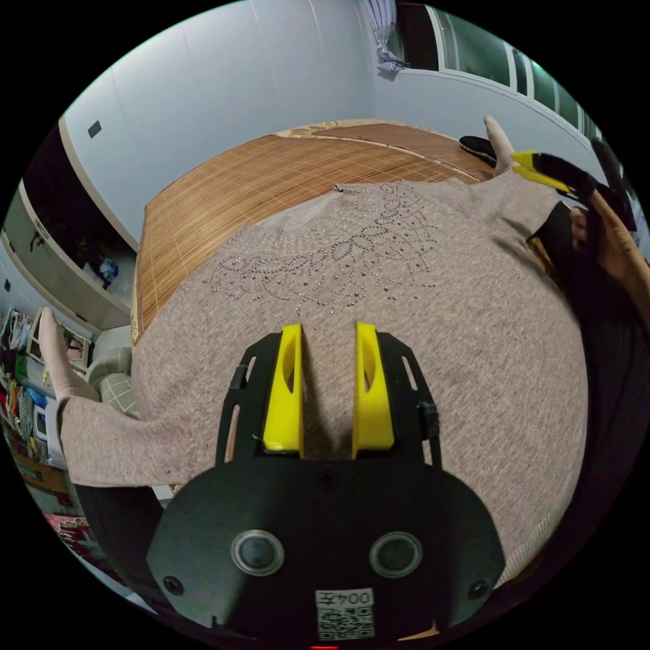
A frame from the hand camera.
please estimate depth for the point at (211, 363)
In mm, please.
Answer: around 203 mm
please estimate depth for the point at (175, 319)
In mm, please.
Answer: around 239 mm
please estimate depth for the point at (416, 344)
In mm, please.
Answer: around 197 mm
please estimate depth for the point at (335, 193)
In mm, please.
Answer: around 339 mm
